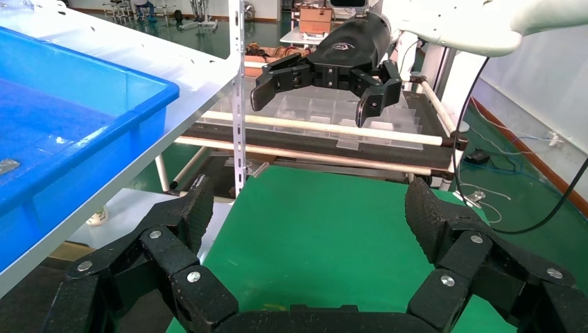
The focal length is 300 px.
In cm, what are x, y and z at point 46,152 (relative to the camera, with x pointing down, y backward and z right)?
(-1.9, -33.5, -27.9)

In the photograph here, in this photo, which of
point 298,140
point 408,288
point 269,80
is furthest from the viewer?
point 298,140

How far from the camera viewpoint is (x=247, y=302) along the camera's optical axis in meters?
0.497

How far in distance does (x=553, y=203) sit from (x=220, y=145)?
7.768ft

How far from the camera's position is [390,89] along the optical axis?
28.6 cm

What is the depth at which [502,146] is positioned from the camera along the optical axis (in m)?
2.760

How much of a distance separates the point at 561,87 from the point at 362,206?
2.629 m

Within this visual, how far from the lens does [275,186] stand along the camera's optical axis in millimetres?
769

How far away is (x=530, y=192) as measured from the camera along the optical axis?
86.57 inches

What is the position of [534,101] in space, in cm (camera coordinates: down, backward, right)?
(-59.3, -258.1, 207.6)

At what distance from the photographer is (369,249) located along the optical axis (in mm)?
616

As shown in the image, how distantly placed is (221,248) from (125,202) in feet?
1.383

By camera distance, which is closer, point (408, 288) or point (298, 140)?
point (408, 288)

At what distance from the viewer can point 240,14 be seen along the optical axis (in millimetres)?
568

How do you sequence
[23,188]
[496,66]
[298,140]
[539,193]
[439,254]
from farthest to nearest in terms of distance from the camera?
1. [496,66]
2. [539,193]
3. [298,140]
4. [23,188]
5. [439,254]

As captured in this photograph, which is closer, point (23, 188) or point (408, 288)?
point (23, 188)

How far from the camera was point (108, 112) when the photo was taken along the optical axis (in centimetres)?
41.8

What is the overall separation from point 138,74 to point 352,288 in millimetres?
474

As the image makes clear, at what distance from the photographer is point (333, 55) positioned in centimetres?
32.4

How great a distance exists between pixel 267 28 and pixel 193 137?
4.069 m

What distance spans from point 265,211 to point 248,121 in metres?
0.441

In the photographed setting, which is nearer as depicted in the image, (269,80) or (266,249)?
(269,80)

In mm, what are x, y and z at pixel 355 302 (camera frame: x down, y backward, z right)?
(226, -514, 104)
